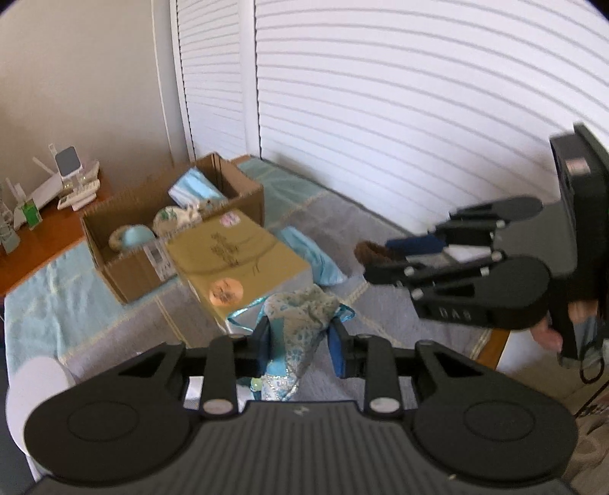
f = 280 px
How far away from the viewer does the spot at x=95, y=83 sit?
Around 0.574 m.
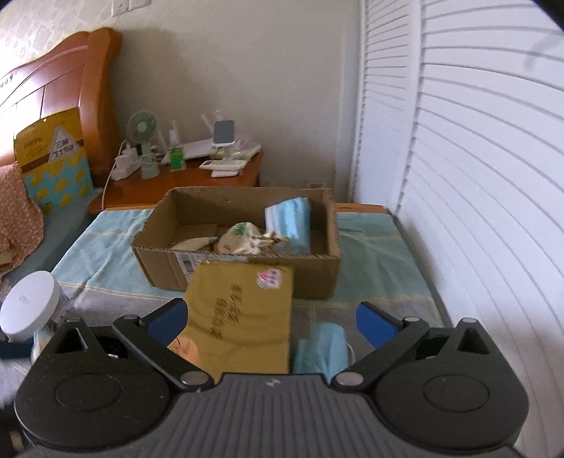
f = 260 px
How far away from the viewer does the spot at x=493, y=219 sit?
Around 0.185 m.
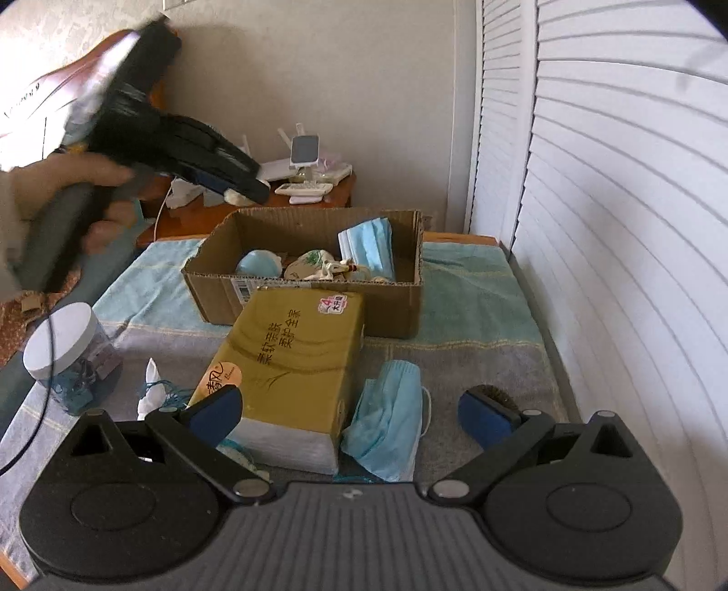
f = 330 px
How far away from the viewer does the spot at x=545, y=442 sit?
Around 0.074 m.
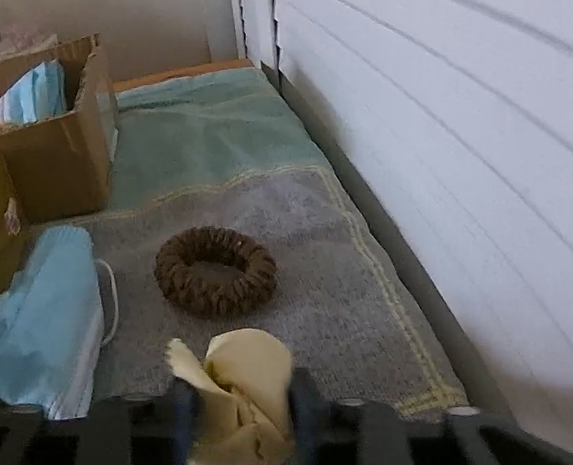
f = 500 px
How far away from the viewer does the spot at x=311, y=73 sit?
Around 0.353 m.
